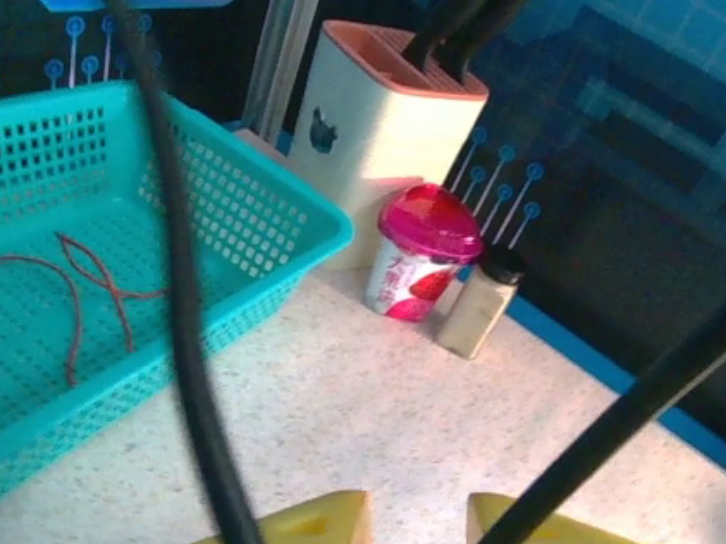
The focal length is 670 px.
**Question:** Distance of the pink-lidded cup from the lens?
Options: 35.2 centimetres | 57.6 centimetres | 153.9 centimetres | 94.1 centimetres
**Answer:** 57.6 centimetres

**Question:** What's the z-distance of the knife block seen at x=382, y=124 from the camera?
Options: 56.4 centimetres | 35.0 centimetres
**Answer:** 56.4 centimetres

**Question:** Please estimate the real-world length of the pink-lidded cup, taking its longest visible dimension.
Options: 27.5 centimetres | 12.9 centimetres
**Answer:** 12.9 centimetres

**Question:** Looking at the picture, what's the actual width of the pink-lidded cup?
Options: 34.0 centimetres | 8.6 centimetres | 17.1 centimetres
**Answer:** 8.6 centimetres

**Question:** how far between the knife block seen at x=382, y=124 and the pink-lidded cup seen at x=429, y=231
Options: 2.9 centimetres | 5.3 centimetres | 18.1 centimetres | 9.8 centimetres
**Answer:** 9.8 centimetres

